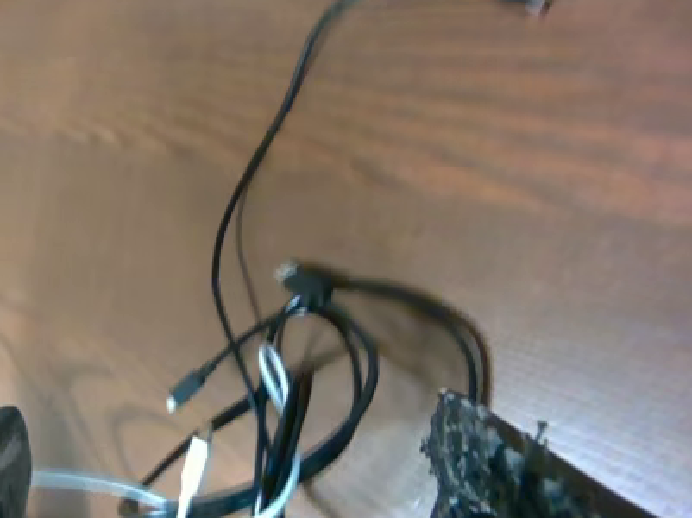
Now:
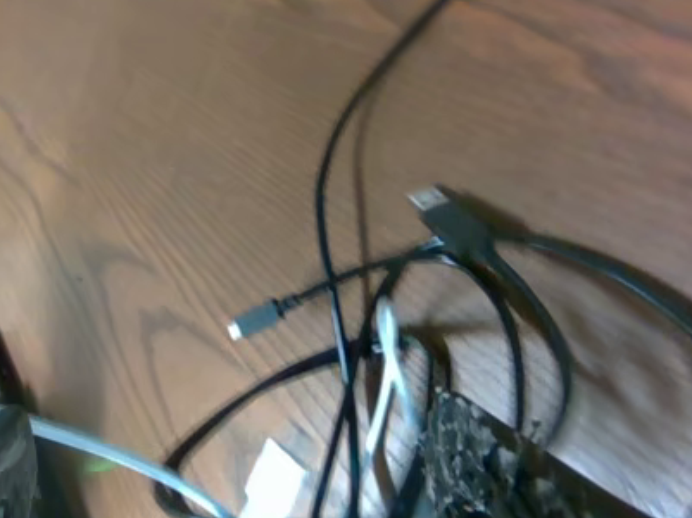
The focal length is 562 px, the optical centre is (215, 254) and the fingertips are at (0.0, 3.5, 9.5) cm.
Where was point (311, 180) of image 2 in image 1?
[211, 274]
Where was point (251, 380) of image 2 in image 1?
[190, 433]
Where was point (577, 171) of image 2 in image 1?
[366, 234]
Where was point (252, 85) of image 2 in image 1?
[160, 214]
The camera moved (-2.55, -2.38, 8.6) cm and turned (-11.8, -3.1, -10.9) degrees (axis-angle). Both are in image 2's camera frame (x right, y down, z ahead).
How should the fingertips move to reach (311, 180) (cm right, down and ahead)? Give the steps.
Match in image 1: (211, 274)
Lens distortion: small
With the camera's turn undone = (211, 274) rotated by (11.8, 3.1, 10.9) degrees = (249, 160)
Disparity in x = 249 - 311 = -62 px
Pixels from centre = 249 - 215 = 34 px
Depth = (focal length * move right - pixels from centre * move ahead) / disparity = (562 * (-2.55) - 34 * 8.6) / (-62) = (-1433.1 - 292.4) / (-62) = -1725.5 / (-62) = 27.8 cm
Right of the camera = (x - centre x) * depth / focal length = (311 - 215) * 27.8 / 562 = 4.7 cm
Down from the camera = (y - centre y) * depth / focal length = (180 - 254) * 27.8 / 562 = -3.7 cm
From the fingertips = (right, down, depth) - fingertips = (4.7, -3.7, 27.8) - (0.0, 3.5, 9.5) = (4.7, -7.2, 18.3) cm
Would the fingertips close on that exact spot? no
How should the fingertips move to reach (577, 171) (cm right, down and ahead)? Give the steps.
Match in image 1: (366, 234)
Lens distortion: small
With the camera's turn undone = (366, 234) rotated by (11.8, 3.1, 10.9) degrees = (415, 149)
Disparity in x = 415 - 577 = -162 px
Pixels from centre = 415 - 215 = 200 px
Depth = (focal length * move right - pixels from centre * move ahead) / disparity = (562 * (-2.55) - 200 * 8.6) / (-162) = (-1433.1 - 1720) / (-162) = -3153.1 / (-162) = 19.5 cm
Right of the camera = (x - centre x) * depth / focal length = (577 - 215) * 19.5 / 562 = 12.6 cm
Down from the camera = (y - centre y) * depth / focal length = (171 - 254) * 19.5 / 562 = -2.9 cm
From the fingertips = (right, down, depth) - fingertips = (12.6, -2.9, 19.5) - (0.0, 3.5, 9.5) = (12.6, -6.4, 10.0) cm
Would the fingertips close on that exact spot? no
